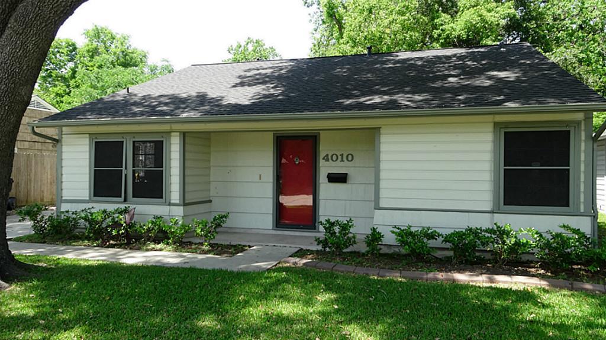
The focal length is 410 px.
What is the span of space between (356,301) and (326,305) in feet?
0.97

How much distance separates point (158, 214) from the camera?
7.34m

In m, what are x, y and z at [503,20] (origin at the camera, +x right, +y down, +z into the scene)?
(8.27, -6.18, 16.81)

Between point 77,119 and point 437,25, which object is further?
point 437,25

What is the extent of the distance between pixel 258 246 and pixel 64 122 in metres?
4.30

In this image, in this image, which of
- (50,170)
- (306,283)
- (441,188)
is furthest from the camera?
(50,170)

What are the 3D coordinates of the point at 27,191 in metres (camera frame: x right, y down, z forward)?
(-8.25, 0.66, 12.20)

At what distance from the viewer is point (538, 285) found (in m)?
4.38

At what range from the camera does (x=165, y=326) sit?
3.28 meters

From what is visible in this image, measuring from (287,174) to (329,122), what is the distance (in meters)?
1.65

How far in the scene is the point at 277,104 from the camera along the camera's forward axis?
698cm

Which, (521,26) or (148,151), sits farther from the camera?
(521,26)

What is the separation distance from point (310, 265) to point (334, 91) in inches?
133

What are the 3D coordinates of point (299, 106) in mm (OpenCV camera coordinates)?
(-63, -1049, 6688)

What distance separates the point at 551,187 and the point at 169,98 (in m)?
6.86

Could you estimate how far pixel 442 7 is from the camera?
18938mm

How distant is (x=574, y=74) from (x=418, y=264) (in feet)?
41.7

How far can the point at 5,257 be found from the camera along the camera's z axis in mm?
4500

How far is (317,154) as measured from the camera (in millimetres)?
7641

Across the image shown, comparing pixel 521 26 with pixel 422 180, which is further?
pixel 521 26

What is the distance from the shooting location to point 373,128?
6.46 m

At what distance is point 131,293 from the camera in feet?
13.4

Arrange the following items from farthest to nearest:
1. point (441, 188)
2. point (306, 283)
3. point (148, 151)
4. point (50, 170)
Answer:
1. point (50, 170)
2. point (148, 151)
3. point (441, 188)
4. point (306, 283)
